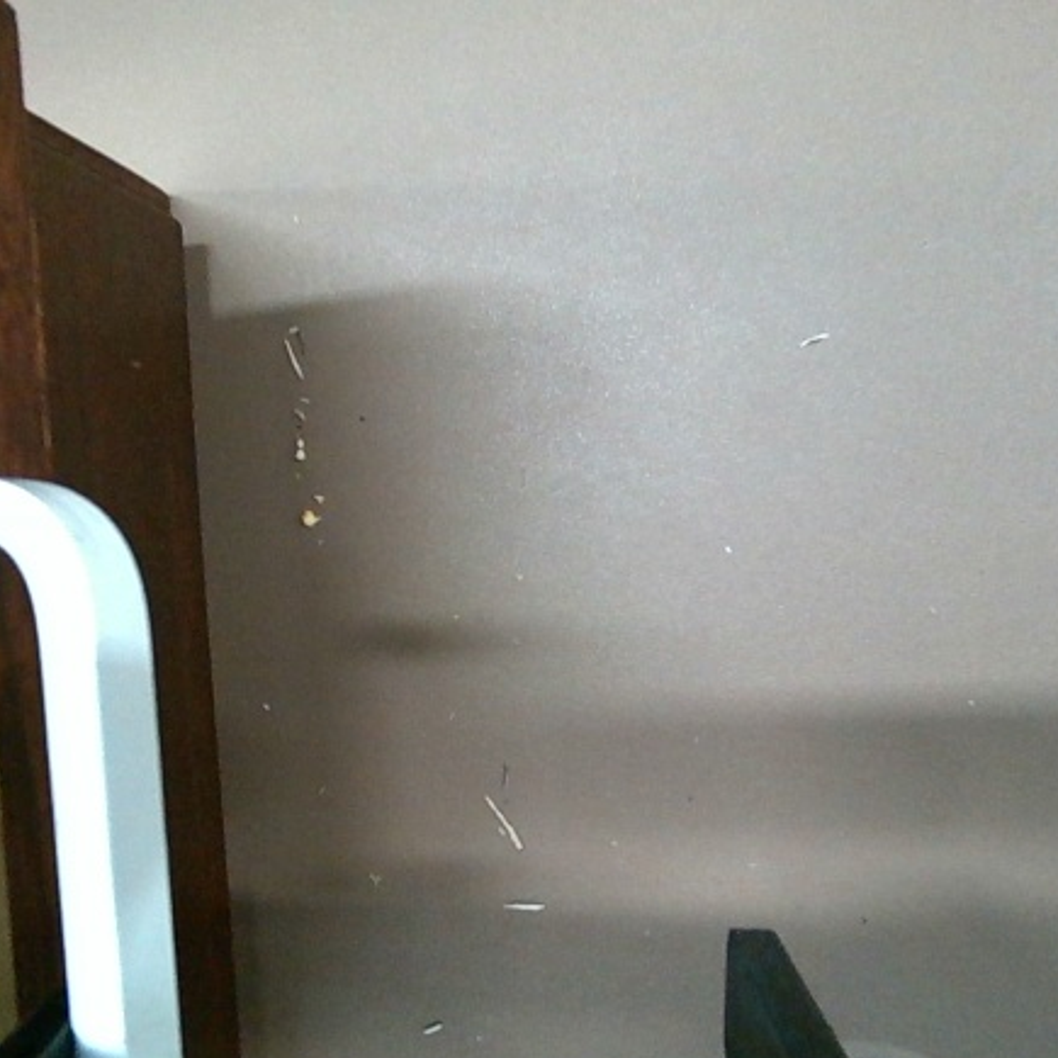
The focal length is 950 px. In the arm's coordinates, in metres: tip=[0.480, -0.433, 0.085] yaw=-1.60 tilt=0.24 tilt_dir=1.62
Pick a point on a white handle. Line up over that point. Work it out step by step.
White handle: at (69, 548)
Going straight down, the gripper lands at: (556, 786)
Offset right in the picture: about -0.029 m
Offset up in the picture: about 0.073 m
Picture right, in the arm's axes = (cos(yaw), sin(yaw)) = (cos(-1.60), sin(-1.60)) = (-0.029, -1.000)
Picture up, in the arm's axes = (-sin(yaw), cos(yaw)) = (1.000, -0.029)
Move = offset right * picture right + offset up * picture up = -0.029 * (-0.029, -1.000) + 0.073 * (1.000, -0.029) = (0.074, 0.027) m
New position = tip + move = (0.480, -0.433) + (0.074, 0.027) = (0.554, -0.406) m
Length of the move = sqrt(0.074^2 + 0.027^2) = 0.079 m
Already lined up (within 0.02 m)? 0.079 >= 0.02, so no
